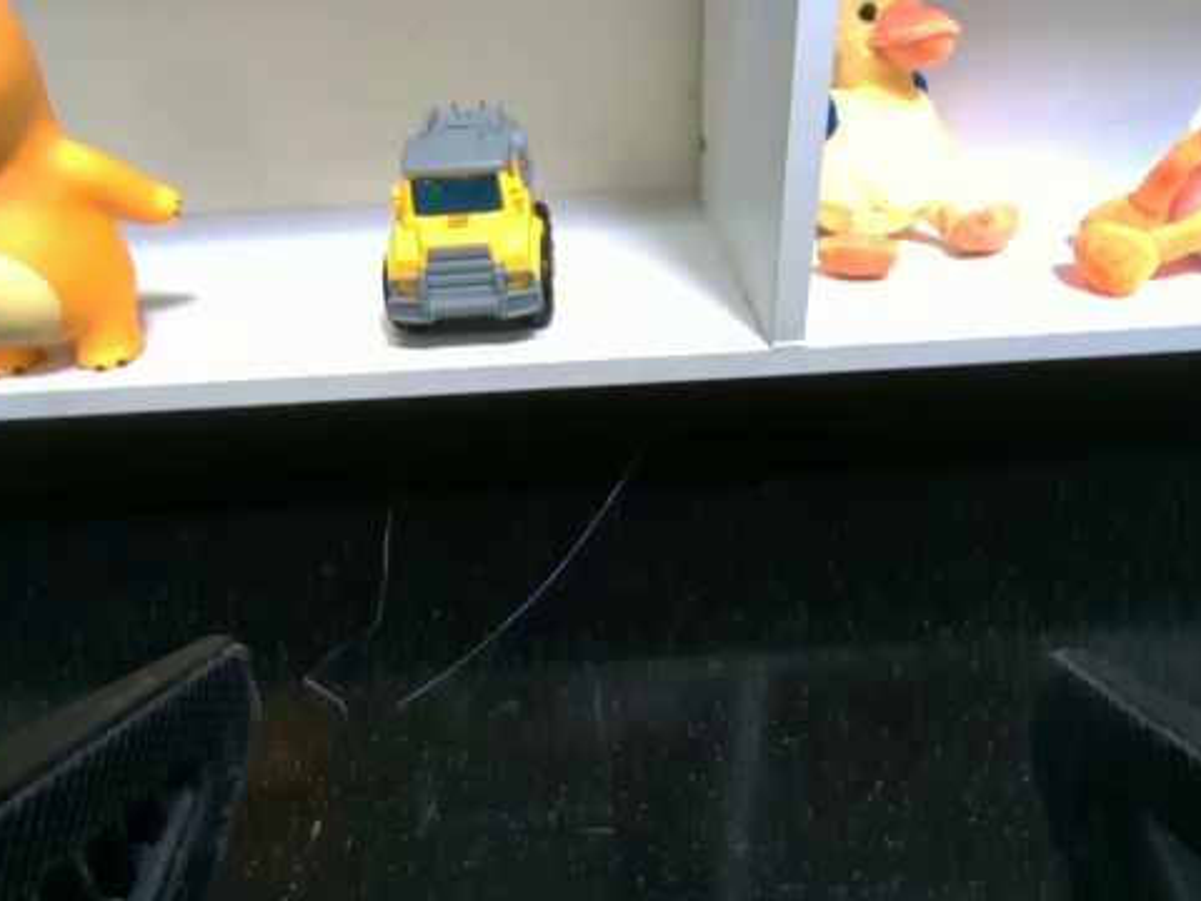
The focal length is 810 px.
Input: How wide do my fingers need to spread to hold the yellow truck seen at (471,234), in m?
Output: 0.057 m
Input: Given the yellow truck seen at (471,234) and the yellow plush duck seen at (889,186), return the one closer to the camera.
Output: the yellow truck
